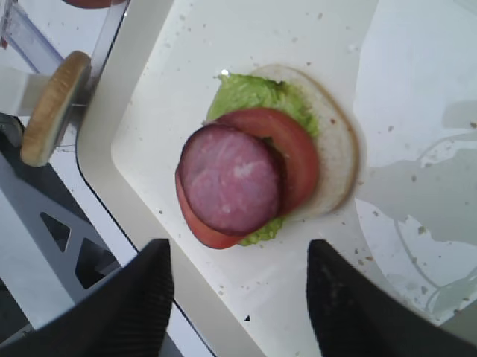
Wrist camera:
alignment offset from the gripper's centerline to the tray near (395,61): 71 mm to the right, then 58 mm up.
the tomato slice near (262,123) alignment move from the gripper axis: 11 mm to the right, then 30 mm up.
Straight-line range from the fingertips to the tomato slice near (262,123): 78 mm.
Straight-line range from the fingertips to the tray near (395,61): 117 mm.
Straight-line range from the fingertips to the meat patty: 64 mm.
